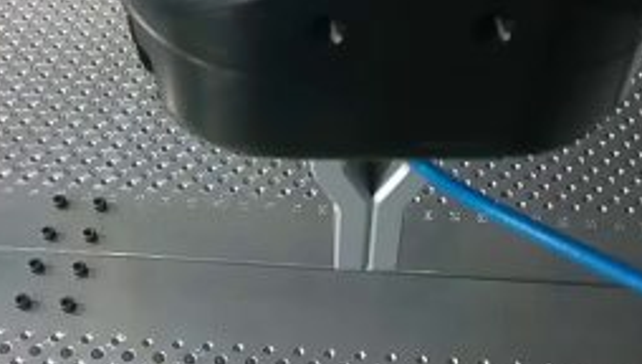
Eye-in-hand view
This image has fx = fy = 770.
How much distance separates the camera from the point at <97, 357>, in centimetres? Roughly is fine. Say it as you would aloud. forty-nine centimetres
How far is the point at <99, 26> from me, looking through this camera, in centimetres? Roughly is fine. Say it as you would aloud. seventy-two centimetres
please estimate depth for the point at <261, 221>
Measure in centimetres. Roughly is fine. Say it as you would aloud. fifty-seven centimetres
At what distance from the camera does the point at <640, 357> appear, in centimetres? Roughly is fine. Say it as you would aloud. fifty centimetres
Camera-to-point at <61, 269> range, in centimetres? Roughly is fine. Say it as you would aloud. fifty-three centimetres
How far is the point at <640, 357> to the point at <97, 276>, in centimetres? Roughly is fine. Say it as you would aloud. thirty-seven centimetres
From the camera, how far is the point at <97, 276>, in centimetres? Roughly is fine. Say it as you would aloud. fifty-three centimetres
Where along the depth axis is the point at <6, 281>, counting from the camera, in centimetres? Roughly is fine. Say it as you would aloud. fifty-three centimetres
